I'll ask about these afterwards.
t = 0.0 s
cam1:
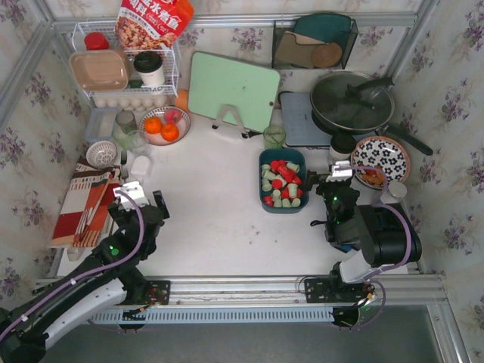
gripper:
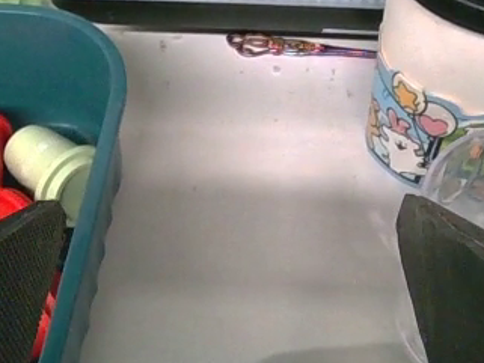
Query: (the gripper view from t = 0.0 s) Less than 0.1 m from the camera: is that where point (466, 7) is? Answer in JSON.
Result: {"result": false}
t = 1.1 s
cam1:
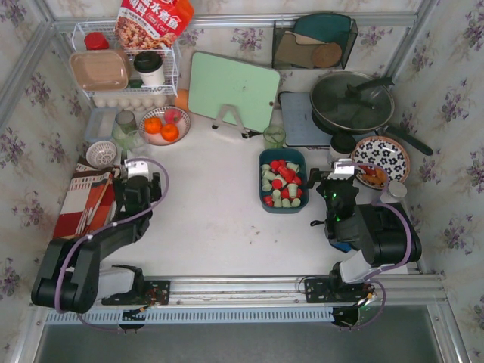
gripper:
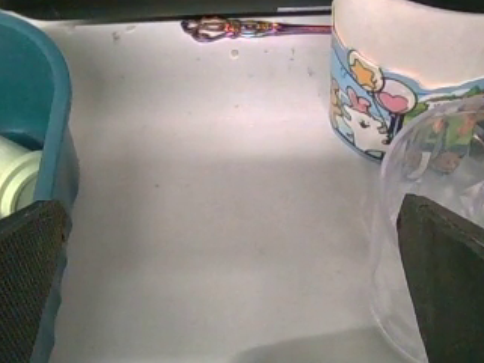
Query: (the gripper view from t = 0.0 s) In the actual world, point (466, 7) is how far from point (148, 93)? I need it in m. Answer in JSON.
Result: {"result_m": 0.171}
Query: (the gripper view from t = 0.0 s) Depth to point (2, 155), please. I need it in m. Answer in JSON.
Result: {"result_m": 0.254}
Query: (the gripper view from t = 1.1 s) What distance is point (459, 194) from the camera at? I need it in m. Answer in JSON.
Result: {"result_m": 0.222}
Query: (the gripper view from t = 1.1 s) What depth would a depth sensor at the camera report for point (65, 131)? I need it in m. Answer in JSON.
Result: {"result_m": 0.205}
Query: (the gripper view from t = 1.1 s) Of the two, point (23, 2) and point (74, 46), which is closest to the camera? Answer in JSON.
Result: {"result": "point (23, 2)"}
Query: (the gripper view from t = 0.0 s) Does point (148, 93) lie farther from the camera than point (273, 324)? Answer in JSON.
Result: {"result": true}
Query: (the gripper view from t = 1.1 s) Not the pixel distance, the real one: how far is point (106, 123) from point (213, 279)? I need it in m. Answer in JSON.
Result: {"result_m": 0.095}
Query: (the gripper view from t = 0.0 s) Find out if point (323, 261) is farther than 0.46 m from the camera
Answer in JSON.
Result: {"result": false}
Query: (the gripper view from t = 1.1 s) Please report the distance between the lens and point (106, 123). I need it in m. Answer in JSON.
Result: {"result_m": 0.280}
